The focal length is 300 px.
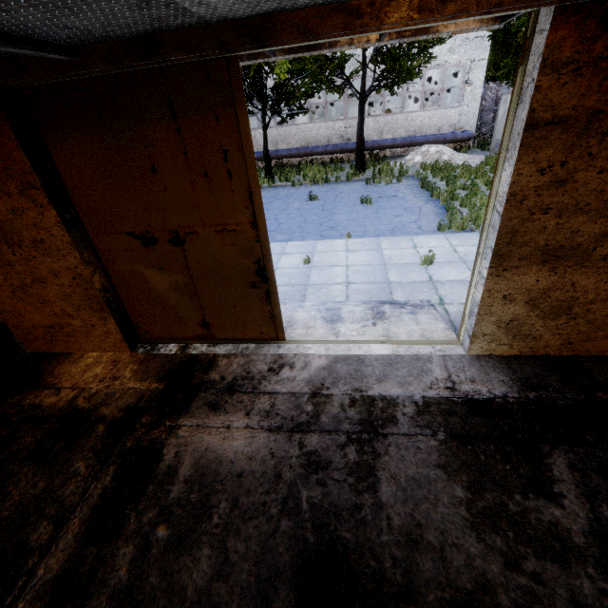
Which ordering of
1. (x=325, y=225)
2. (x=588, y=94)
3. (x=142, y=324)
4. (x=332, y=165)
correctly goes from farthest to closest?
(x=332, y=165) > (x=325, y=225) > (x=142, y=324) > (x=588, y=94)

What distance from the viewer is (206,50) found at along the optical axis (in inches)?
103

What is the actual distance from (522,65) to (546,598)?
15.2ft

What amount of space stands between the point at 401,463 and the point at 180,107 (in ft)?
15.4

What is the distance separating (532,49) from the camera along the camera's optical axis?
2.81 m

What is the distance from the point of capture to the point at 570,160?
3.07 m

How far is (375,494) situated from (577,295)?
3498 mm

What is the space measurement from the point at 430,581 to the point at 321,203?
13.3 meters

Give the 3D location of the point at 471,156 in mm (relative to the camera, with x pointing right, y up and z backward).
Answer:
(10678, 9407, -19359)

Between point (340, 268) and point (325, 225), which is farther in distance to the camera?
point (325, 225)

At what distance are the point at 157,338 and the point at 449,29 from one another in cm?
637

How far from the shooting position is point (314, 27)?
2461 millimetres

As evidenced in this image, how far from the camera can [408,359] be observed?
460 cm

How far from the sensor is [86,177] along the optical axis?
13.3 feet

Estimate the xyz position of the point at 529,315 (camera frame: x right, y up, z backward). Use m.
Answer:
(3.04, -0.16, -4.09)

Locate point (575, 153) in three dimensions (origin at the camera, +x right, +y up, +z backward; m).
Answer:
(2.71, 1.51, -3.04)

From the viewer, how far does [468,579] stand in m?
2.48

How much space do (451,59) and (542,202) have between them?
23.5 meters

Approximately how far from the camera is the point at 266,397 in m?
4.26

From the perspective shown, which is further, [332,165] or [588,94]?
[332,165]

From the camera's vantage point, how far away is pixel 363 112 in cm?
1712

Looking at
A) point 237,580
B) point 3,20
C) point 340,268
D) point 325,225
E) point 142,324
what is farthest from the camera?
point 325,225

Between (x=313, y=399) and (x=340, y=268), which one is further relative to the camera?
(x=340, y=268)
